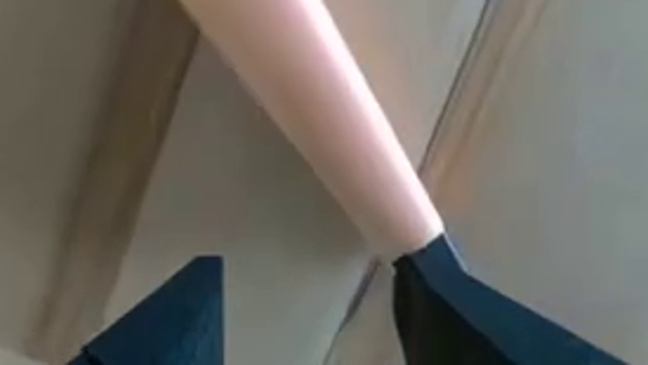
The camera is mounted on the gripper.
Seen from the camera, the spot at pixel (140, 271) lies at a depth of 4.3 in.
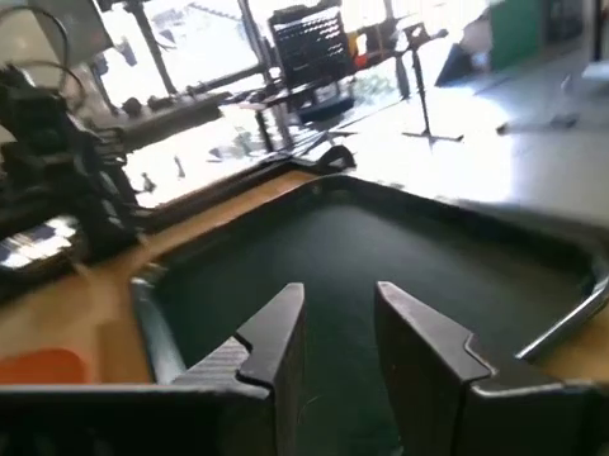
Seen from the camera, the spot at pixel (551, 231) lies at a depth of 14.5 in.
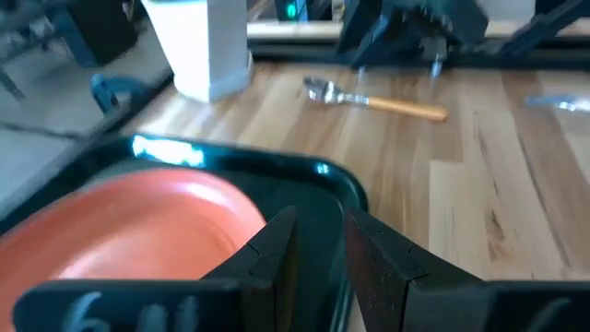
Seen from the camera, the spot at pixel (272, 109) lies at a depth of 16.4 in.
